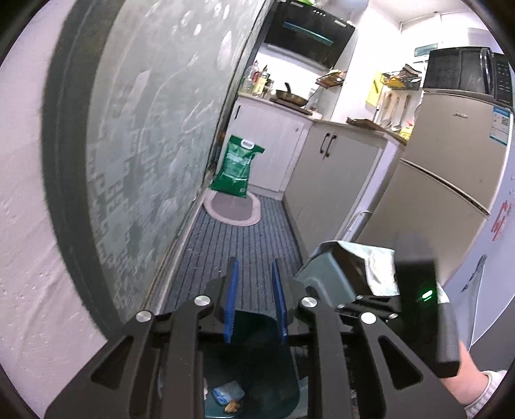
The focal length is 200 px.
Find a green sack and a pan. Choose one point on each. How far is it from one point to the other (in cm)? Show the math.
Green sack: at (231, 180), depth ≈ 138.8 cm
Pan: at (286, 96), depth ≈ 143.9 cm
Difference in the image plane ≈ 86.4 cm
Depth difference = 143.9 - 138.8 = 5.1 cm
Straight-line distance = √(difference in the image plane² + depth difference²) = √(86.4² + 5.1²) = 86.6 cm
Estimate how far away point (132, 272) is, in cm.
30.9
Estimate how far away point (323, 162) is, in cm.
103.7
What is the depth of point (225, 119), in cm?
135.0
